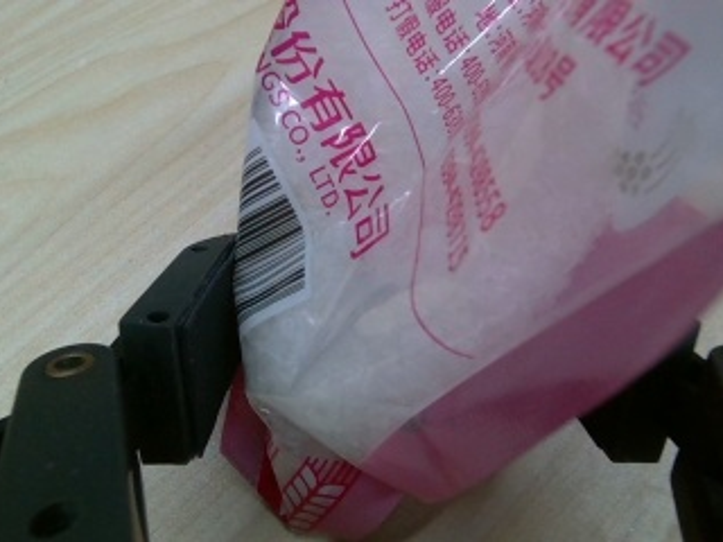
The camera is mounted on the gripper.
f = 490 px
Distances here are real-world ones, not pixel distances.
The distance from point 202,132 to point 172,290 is 7.3cm.
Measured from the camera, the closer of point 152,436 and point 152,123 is point 152,436.
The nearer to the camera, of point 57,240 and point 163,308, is point 163,308.
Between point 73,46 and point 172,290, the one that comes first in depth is point 172,290.
